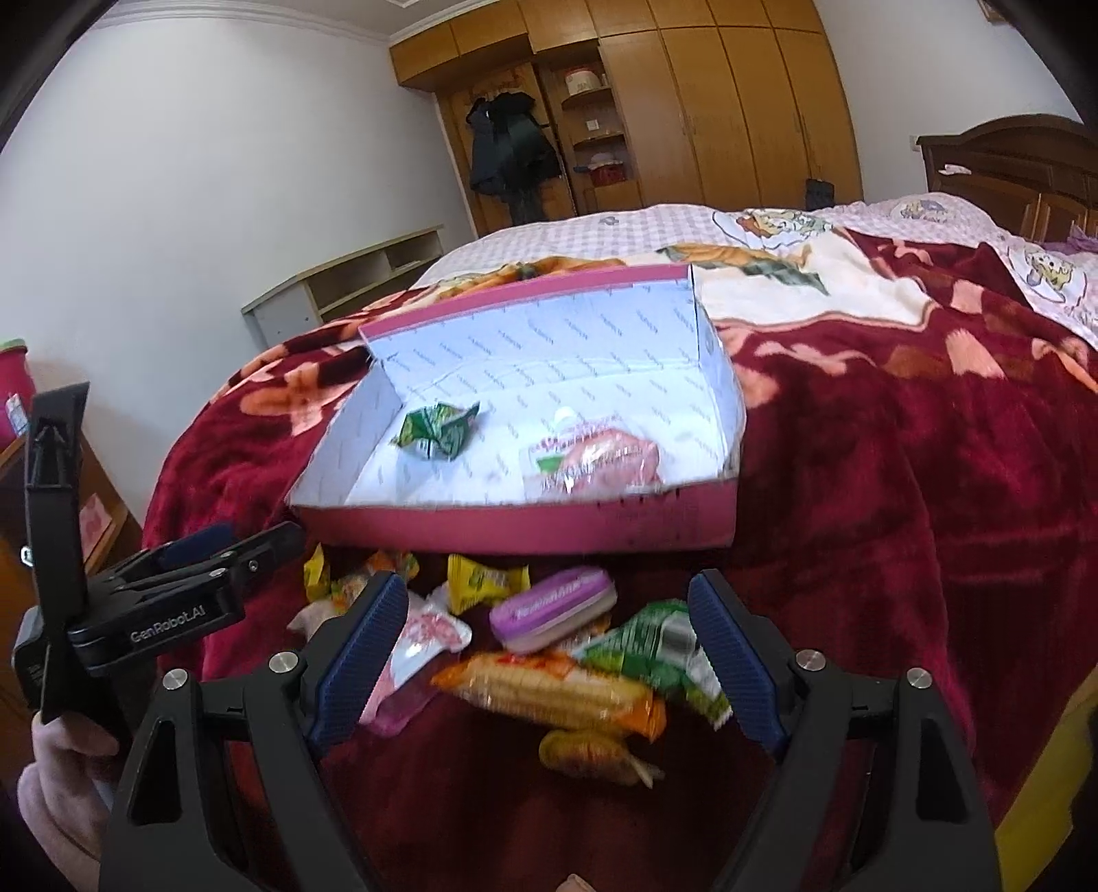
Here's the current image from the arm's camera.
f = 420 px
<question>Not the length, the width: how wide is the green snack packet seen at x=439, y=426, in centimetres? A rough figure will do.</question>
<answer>5 centimetres.</answer>
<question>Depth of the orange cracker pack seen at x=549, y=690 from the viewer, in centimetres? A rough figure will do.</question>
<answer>14 centimetres.</answer>
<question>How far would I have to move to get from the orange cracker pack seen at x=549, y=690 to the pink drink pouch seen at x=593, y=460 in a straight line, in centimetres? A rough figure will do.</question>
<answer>11 centimetres.</answer>
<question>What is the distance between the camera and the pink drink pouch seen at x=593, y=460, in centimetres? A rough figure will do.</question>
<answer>21 centimetres.</answer>
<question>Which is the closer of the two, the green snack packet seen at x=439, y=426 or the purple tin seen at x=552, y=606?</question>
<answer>The purple tin.</answer>
